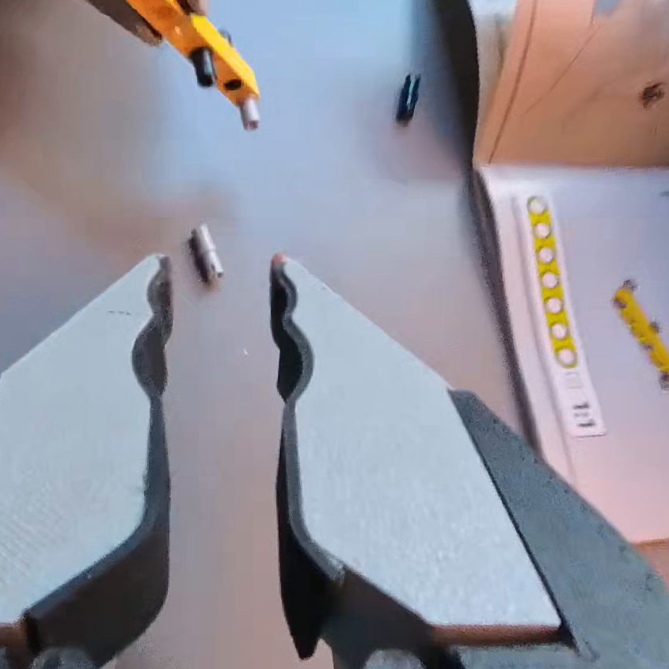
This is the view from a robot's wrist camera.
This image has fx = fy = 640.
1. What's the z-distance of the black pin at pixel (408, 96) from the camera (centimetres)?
22.0 centimetres
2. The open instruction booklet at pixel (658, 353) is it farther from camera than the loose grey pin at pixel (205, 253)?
Yes
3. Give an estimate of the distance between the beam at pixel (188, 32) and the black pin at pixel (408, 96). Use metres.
0.099 metres
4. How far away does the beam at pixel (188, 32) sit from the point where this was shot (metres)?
0.138 metres
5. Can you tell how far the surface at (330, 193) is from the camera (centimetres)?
20.3 centimetres
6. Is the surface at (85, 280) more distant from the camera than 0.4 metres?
No
